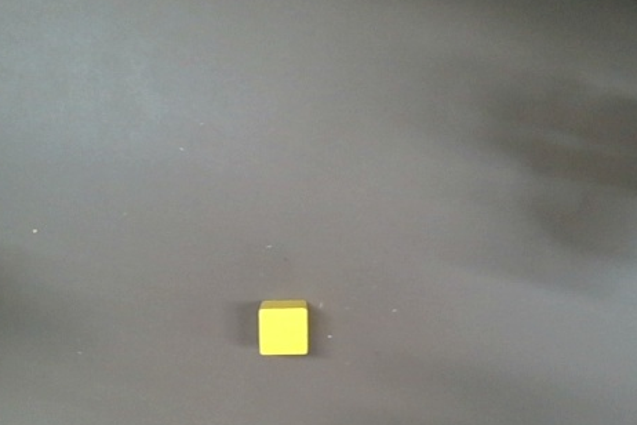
<question>What's the block's width?
1) 9.9 centimetres 2) 2.5 centimetres 3) 5.0 centimetres</question>
<answer>3</answer>
